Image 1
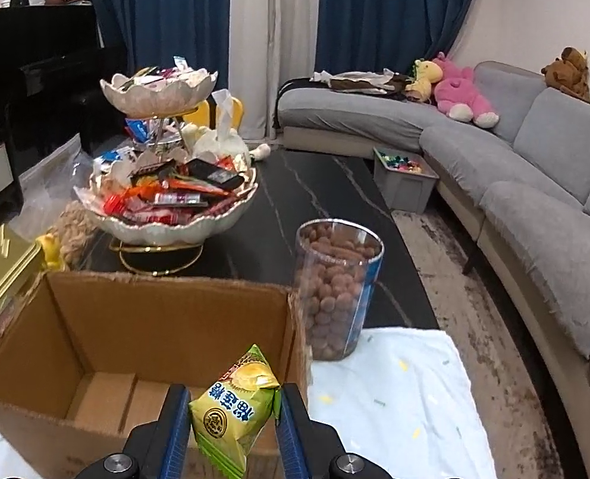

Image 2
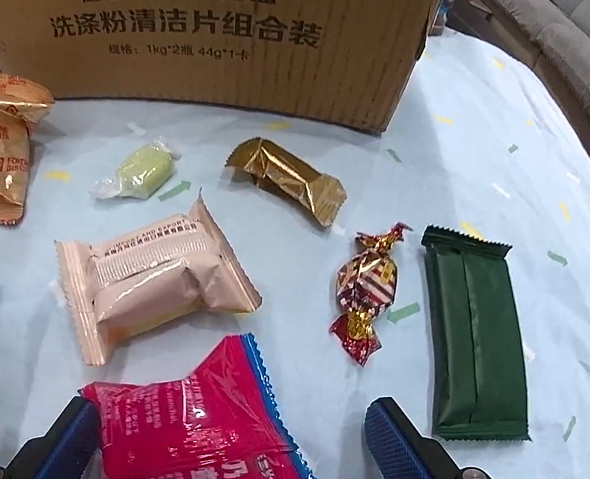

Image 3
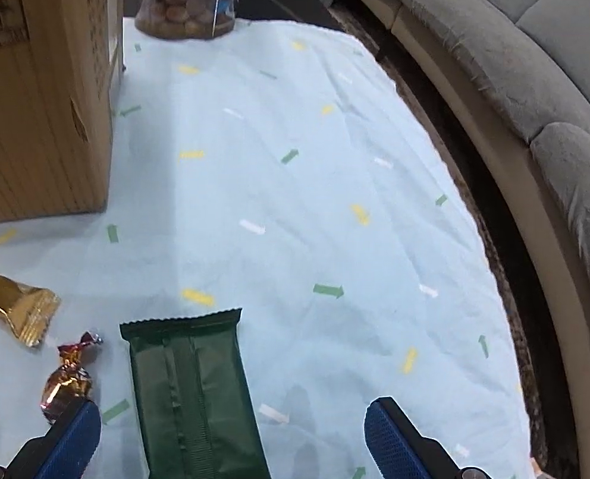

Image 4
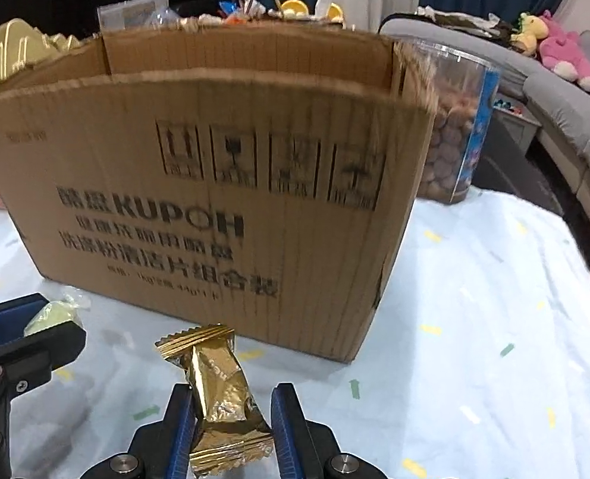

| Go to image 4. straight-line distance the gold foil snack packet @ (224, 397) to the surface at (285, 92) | 0.1 m |
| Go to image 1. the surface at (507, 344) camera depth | 1.0 m |
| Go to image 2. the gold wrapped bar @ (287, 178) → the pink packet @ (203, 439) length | 0.1 m |
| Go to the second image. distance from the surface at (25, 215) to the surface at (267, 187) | 0.1 m |
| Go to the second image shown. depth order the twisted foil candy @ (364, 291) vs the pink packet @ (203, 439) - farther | The twisted foil candy |
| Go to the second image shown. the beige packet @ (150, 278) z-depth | 0.1 m |
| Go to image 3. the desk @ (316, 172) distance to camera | 0.2 m |
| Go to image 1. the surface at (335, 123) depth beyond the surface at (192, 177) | 1.2 m |
